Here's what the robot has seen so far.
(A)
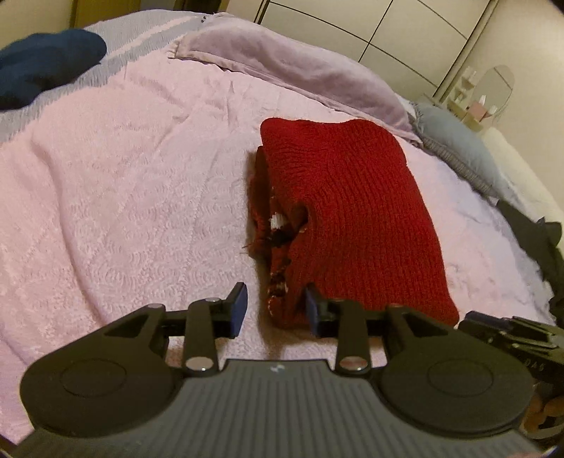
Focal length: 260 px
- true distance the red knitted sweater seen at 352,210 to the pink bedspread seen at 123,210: 18.7 cm
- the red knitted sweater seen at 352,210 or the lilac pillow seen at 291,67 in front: the red knitted sweater
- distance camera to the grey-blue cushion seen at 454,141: 65.5 cm
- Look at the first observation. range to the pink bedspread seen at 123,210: 19.0 cm
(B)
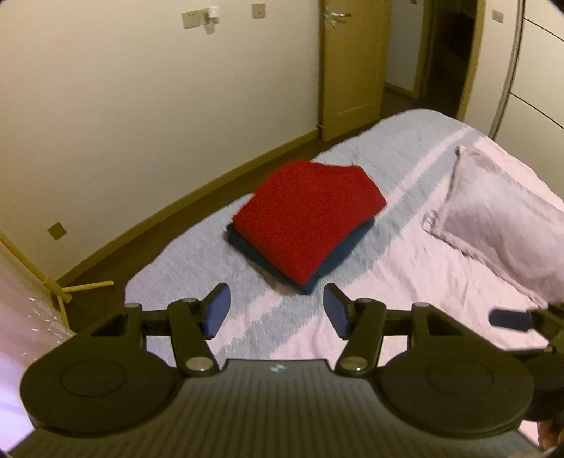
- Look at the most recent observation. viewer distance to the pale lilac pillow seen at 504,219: 48.6 cm
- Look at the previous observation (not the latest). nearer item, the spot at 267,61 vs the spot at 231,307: the spot at 231,307
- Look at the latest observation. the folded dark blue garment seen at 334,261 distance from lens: 50.3 cm
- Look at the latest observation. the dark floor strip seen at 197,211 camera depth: 154.1 cm
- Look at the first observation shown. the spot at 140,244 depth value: 17.8 cm
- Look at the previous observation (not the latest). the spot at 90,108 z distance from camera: 25.6 cm
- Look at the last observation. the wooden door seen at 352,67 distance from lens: 142.3 cm
